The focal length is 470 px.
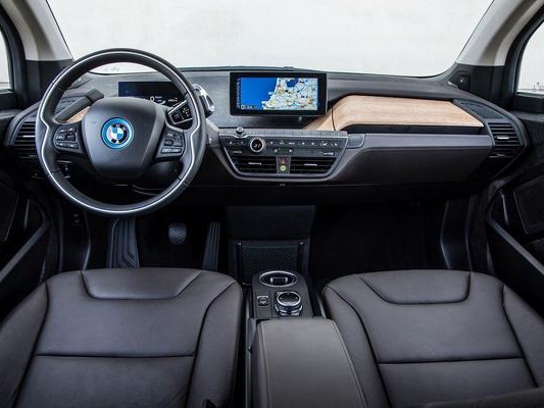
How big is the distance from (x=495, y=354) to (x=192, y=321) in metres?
0.77

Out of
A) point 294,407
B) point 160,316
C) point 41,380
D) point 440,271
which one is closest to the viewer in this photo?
point 294,407

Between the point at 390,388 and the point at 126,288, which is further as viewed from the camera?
the point at 126,288

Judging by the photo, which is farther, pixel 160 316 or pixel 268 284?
pixel 268 284

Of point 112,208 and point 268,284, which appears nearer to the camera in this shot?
point 112,208

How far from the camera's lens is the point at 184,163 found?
1.34 metres

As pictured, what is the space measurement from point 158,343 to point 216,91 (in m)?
1.17

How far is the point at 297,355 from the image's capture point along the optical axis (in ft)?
2.59

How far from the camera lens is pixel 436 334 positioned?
1224 mm

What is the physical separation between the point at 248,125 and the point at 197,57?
50cm

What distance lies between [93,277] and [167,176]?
0.38 m

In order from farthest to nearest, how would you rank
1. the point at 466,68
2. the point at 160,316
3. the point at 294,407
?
the point at 466,68, the point at 160,316, the point at 294,407

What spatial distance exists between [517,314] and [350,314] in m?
0.46

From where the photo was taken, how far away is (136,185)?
1.61m

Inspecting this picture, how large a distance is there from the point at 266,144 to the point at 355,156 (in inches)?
13.1

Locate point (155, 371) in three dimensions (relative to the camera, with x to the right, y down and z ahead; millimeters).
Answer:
(-265, 382, 1065)

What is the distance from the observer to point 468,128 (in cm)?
179

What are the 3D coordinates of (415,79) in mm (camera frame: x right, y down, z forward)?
(678, -589, 2207)

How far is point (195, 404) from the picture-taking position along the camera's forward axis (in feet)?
3.25

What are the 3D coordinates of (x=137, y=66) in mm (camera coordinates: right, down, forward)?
(-613, -625, 2127)

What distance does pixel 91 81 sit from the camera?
6.77 ft

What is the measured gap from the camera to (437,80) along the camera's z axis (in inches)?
87.9

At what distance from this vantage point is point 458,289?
4.57ft
